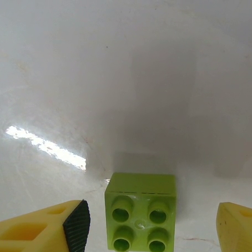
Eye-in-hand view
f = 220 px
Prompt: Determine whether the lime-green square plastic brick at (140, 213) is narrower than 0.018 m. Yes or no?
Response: no

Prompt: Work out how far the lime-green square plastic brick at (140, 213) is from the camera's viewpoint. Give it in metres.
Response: 0.096

